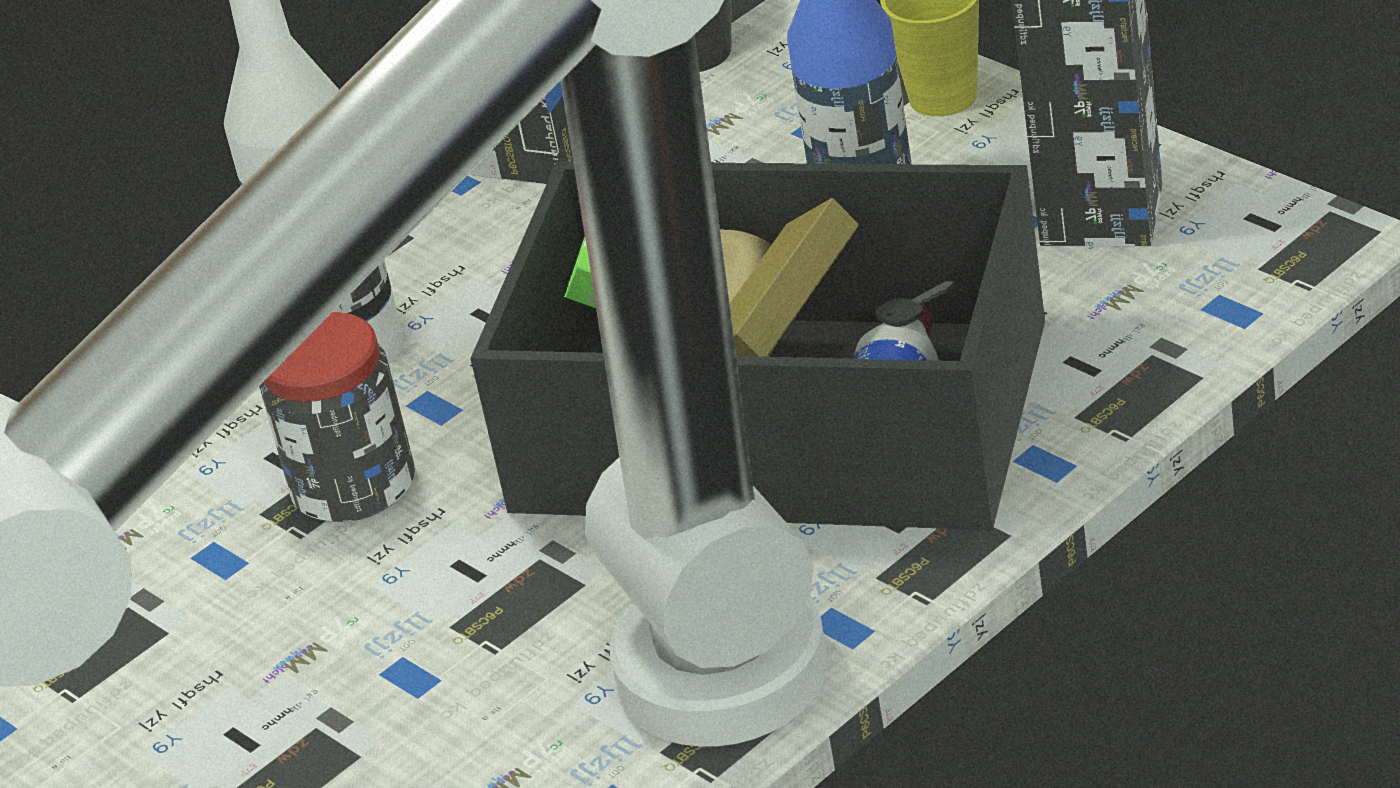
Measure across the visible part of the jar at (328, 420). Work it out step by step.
Physical span ~ 7.8 cm
Edge pixels: (273, 436), (397, 401)
Apparent span = sqrt((397 - 273)**2 + (436 - 401)**2) = 129 px
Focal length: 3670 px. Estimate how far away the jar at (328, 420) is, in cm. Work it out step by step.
Distance = focal length * physical span / apparent span = 3670 * 7.8 / 129 = 221.9 cm
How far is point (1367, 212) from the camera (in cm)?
233.9
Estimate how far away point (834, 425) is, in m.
2.128
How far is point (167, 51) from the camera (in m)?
4.046
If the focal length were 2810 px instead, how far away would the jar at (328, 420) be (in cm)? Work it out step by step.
Distance = focal length * physical span / apparent span = 2810 * 7.8 / 129 = 169.9 cm
